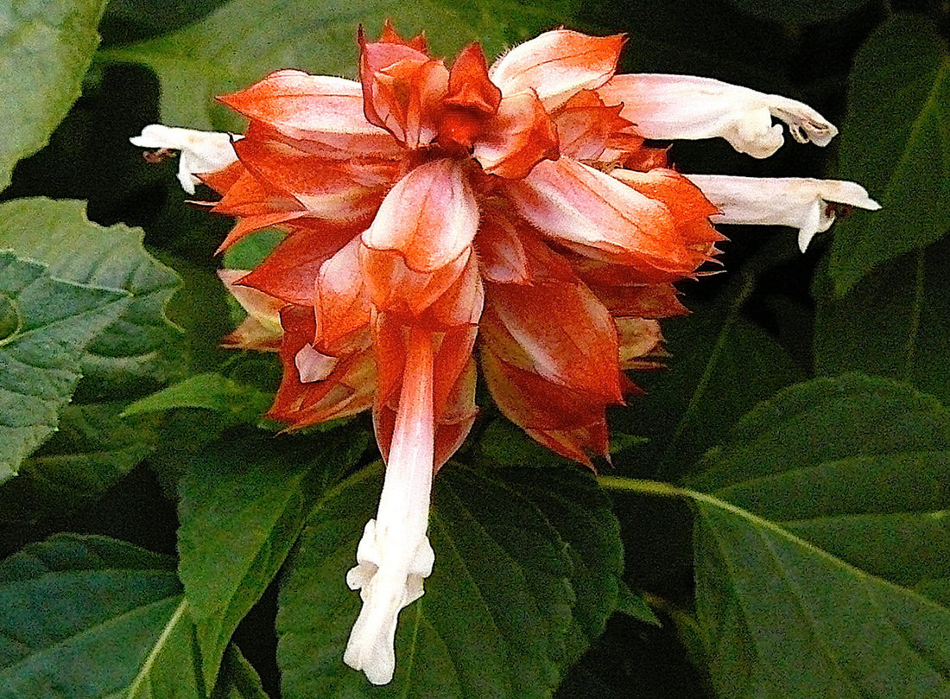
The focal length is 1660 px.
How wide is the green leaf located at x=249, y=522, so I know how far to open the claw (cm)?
1.2 cm.
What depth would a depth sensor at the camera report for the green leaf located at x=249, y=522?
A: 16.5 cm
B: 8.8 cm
A
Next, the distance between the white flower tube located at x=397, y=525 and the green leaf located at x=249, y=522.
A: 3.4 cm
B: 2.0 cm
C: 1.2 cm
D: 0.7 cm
A
